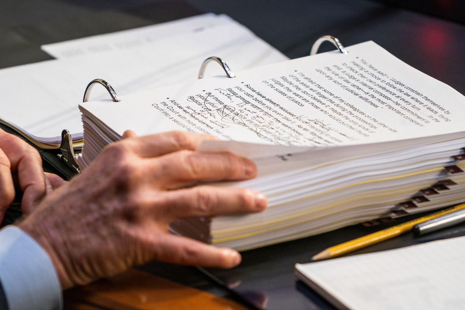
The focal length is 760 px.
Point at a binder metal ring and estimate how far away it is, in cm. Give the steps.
Location: (104, 85)
Endpoints: (85, 88), (116, 92)
Size in pixels = √((116 - 85)² + (92 - 88)²) = 31 px
True size ≈ 3.0 cm
Distance from the camera = focal length · true size / size in pixels = 760 · 3.0 / 31 = 73.5 cm
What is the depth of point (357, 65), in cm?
81.8
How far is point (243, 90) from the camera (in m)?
0.750
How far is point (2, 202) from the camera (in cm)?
72.0
